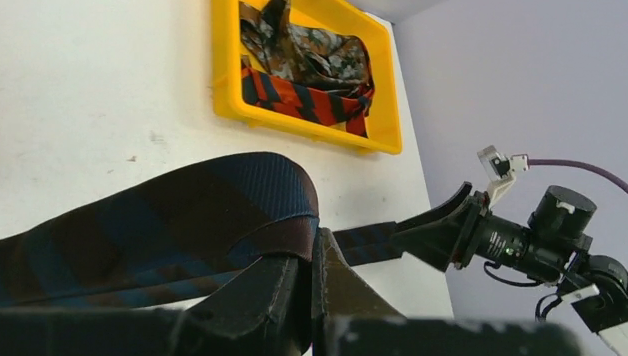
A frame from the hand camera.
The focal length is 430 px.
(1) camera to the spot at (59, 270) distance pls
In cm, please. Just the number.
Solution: 16.1
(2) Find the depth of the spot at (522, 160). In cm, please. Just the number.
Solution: 50.7
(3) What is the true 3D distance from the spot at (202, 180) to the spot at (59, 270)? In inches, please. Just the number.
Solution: 2.8
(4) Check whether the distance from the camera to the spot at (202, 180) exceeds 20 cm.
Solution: nope
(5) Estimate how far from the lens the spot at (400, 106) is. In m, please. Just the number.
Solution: 0.933
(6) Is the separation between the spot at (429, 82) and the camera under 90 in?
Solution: yep
